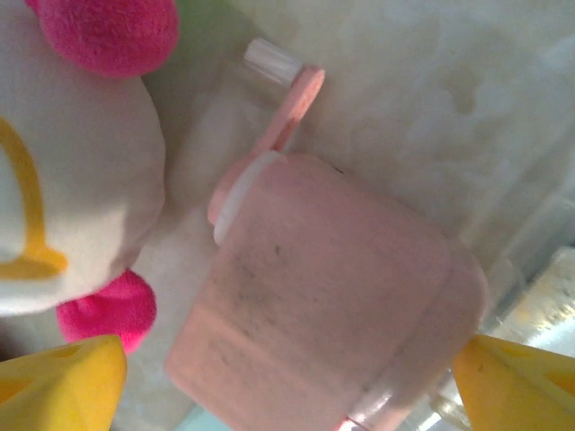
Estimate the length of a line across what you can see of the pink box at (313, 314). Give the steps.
Physical span ≈ 5.9 cm
Edges: (216, 261), (434, 380)
Span in the image = √((434 - 216)² + (380 - 261)²) = 248 px
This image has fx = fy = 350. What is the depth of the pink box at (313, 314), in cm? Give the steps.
Depth = focal length · physical span / span in the image = 350 · 5.9 / 248 = 8.3 cm
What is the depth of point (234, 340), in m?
0.09
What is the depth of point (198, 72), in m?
0.14
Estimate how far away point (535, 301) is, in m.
0.10
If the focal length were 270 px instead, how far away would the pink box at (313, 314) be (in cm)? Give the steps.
Depth = focal length · physical span / span in the image = 270 · 5.9 / 248 = 6.4 cm
